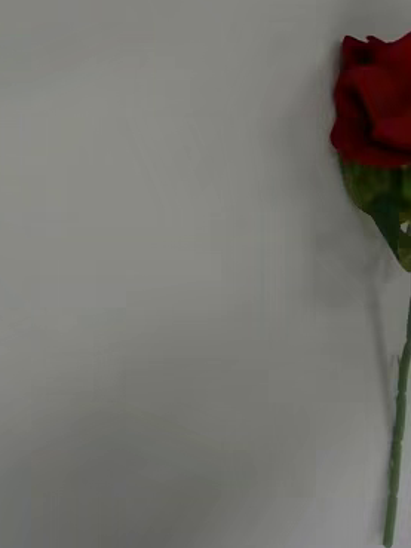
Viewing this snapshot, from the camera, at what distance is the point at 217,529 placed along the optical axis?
0.31 meters

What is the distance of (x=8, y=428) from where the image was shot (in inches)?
9.97

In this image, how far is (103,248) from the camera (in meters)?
0.26

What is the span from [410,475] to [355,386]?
0.08 metres

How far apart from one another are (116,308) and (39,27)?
0.421ft

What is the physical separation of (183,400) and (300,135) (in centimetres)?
15.1

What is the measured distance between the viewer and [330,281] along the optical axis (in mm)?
333

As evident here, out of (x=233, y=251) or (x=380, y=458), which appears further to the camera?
(x=380, y=458)

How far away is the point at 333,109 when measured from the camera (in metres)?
0.32

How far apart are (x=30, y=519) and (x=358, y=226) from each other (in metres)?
0.23

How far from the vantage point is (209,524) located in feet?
1.02

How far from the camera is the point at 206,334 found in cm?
29.7

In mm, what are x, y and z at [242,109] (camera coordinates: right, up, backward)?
(19, 84, -291)

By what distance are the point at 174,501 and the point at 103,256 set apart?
12.8cm

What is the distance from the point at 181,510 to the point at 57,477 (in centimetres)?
7.0

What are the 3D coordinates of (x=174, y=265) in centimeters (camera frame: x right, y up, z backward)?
(-1.5, 0.5, -28.3)

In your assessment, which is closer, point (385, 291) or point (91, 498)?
point (91, 498)

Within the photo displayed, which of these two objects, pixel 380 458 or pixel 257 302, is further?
pixel 380 458

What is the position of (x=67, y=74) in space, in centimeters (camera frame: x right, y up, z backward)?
(-6.0, 8.7, -24.5)

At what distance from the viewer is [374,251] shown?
13.71 inches

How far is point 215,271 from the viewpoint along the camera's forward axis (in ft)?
0.97
